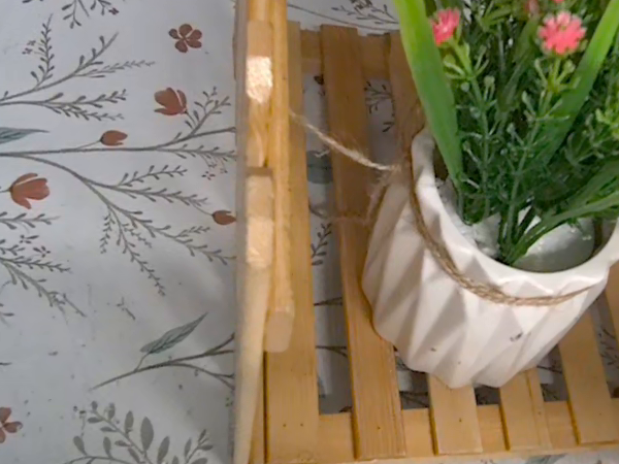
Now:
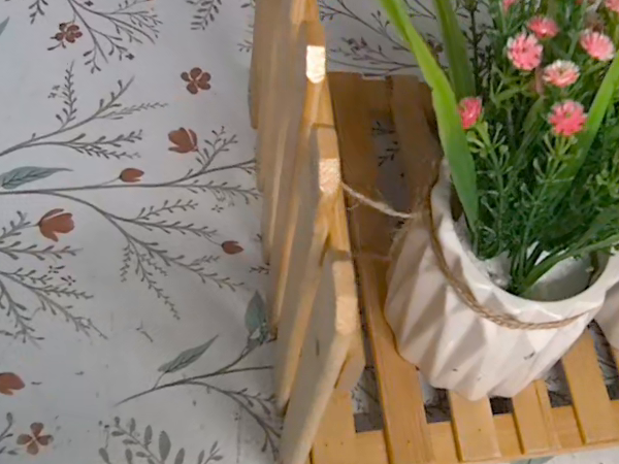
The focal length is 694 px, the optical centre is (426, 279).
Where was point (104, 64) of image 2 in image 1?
[85, 18]
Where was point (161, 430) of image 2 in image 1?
[143, 417]
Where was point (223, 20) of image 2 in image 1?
out of view
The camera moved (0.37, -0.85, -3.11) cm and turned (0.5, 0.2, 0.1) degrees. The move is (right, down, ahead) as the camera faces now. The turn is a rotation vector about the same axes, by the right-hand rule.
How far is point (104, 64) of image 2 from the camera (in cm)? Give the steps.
Same point in image 1: (85, 18)
Lens distortion: small, but non-square pixels can throw off triangulation
Depth by eye ≈ 37.4 cm
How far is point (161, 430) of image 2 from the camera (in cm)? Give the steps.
Same point in image 1: (143, 417)
Lens distortion: small, but non-square pixels can throw off triangulation
Depth by eye ≈ 30.0 cm
